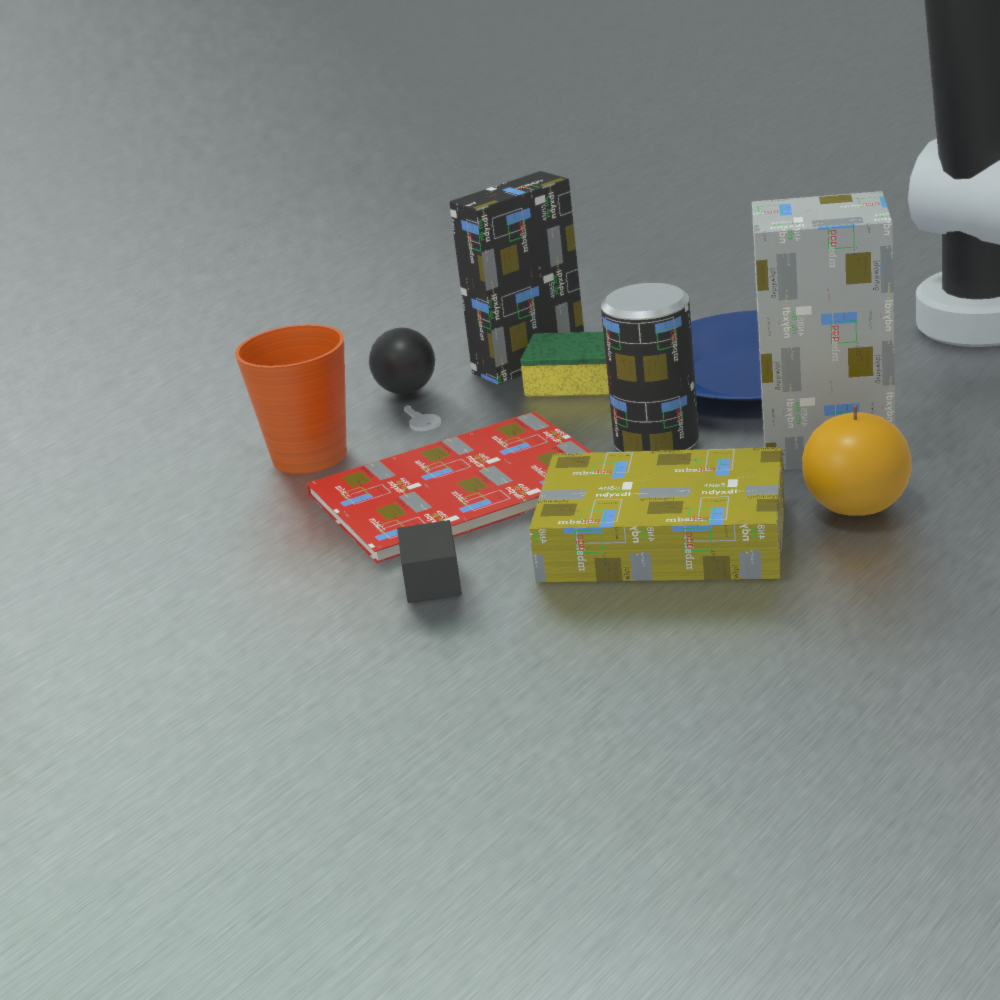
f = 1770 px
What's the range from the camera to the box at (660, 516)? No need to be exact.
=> 1.2 metres
